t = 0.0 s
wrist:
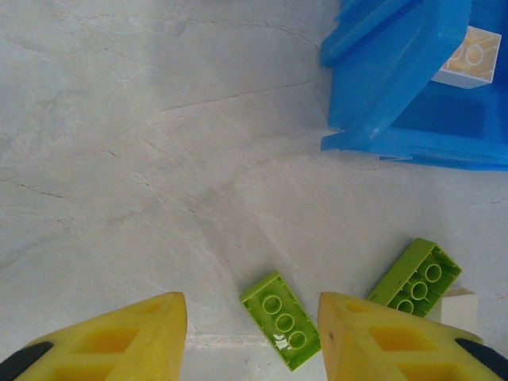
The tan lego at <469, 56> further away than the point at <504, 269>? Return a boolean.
false
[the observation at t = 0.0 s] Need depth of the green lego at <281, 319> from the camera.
0.208 m
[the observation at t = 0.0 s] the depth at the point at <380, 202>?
0.226 m
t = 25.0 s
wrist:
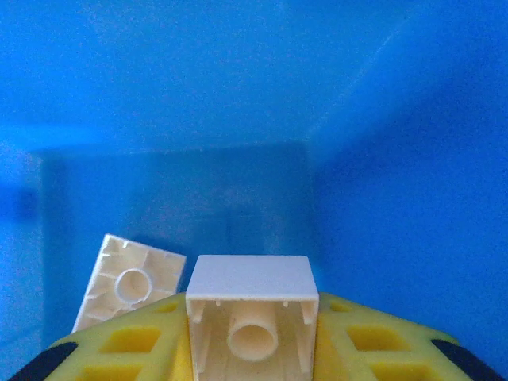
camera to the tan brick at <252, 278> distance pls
0.080 m
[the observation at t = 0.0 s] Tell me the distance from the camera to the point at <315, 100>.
0.211 m
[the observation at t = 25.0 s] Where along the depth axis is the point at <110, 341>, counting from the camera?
0.068 m
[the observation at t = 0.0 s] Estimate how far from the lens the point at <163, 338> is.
0.071 m
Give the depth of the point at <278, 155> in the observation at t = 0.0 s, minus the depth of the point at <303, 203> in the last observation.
0.063 m
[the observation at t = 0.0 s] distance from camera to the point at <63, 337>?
0.065 m
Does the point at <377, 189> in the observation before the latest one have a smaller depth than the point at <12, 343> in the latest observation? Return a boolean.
false
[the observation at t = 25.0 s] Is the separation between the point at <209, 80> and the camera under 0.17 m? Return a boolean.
true
